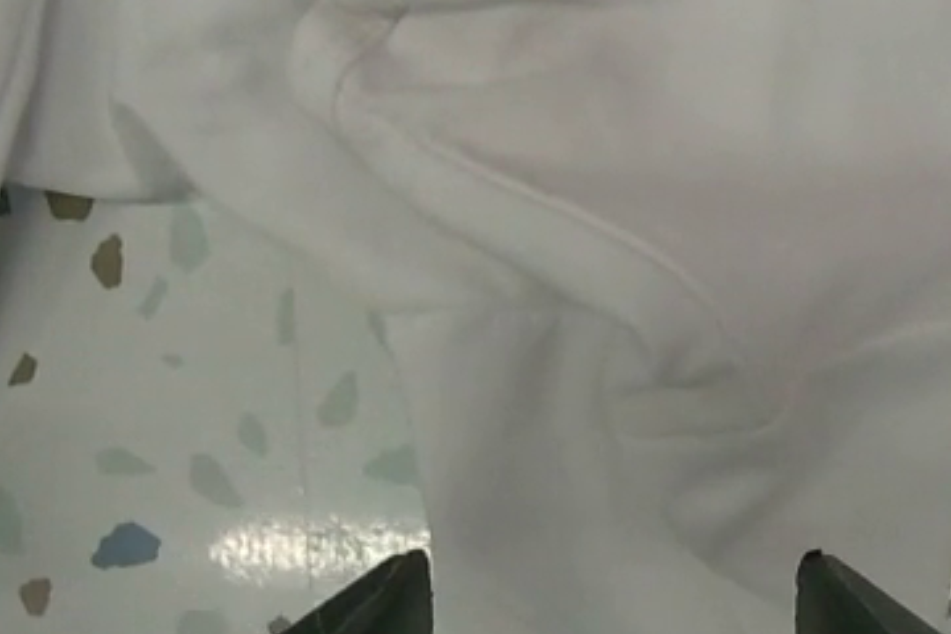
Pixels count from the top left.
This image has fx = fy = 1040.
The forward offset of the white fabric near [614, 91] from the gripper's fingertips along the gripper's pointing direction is 4.6 in.
